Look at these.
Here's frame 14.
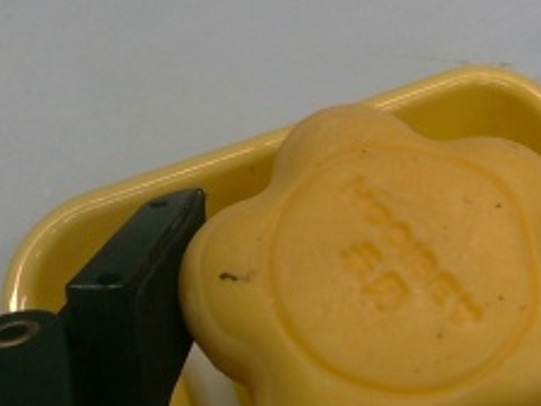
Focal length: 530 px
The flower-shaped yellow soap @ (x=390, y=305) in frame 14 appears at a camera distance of 6 cm.
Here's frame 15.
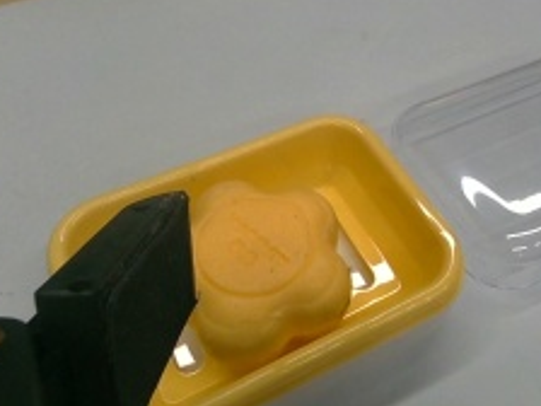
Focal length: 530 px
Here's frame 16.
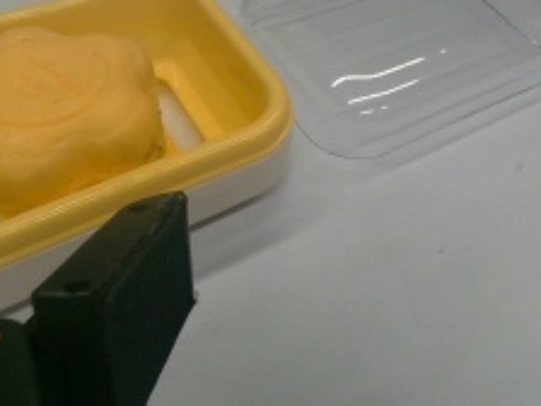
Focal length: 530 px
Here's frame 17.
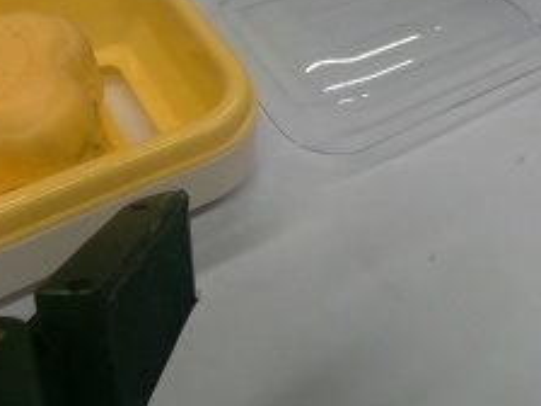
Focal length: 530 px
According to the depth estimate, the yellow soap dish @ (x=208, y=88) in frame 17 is 16 cm from the camera.
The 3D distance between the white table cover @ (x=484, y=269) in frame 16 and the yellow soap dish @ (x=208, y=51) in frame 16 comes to 13 cm.
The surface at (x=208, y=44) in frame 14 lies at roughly 18 cm from the camera.
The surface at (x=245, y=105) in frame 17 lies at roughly 14 cm from the camera.
